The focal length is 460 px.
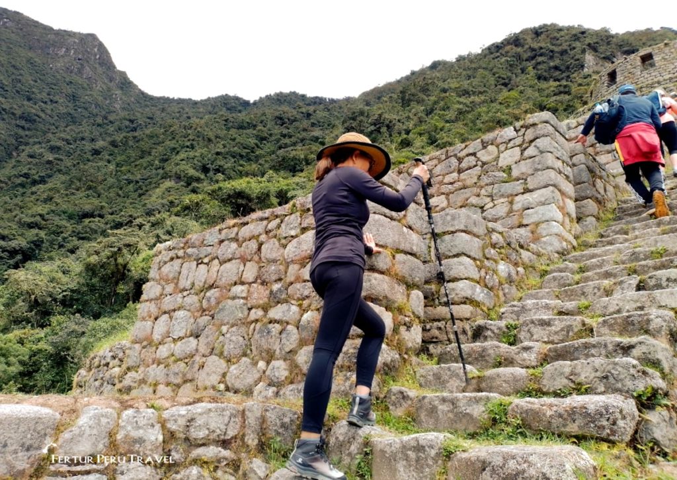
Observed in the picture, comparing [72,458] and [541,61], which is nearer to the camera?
[72,458]

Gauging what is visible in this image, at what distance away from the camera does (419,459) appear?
1954 mm

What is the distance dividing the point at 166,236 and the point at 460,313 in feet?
69.6

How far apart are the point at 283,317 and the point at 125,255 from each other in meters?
15.9

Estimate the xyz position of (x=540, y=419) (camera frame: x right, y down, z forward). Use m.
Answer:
(0.88, 0.78, 1.99)

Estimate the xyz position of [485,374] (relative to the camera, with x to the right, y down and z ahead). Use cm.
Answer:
(85, 78, 264)

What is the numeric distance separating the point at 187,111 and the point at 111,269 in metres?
60.8

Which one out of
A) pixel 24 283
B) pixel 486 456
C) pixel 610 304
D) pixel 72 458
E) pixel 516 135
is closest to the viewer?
pixel 486 456

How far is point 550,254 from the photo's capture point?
4848 millimetres

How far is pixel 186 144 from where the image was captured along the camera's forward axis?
153 ft

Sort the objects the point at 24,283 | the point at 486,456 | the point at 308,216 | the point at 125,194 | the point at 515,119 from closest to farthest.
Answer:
the point at 486,456 < the point at 308,216 < the point at 24,283 < the point at 515,119 < the point at 125,194

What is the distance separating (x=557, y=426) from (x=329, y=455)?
1.12m

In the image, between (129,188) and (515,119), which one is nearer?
(515,119)

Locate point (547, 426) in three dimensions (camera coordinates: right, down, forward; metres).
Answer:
(0.89, 0.80, 1.96)

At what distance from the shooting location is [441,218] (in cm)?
413

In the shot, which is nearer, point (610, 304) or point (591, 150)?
point (610, 304)

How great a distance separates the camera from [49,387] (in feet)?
33.1

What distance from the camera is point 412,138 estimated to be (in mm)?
26562

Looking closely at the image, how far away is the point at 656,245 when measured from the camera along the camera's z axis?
4016mm

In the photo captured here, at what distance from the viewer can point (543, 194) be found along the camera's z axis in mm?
5309

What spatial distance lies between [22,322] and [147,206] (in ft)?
60.9

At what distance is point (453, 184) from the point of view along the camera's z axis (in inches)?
256

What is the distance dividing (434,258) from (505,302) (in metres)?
0.82
